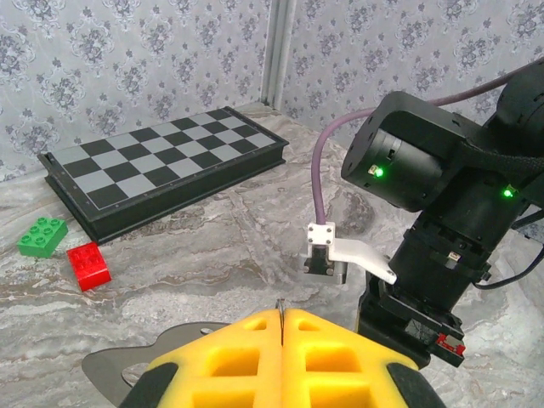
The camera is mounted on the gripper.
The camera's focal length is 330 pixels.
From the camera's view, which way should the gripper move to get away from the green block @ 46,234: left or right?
right
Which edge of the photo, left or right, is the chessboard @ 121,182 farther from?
right
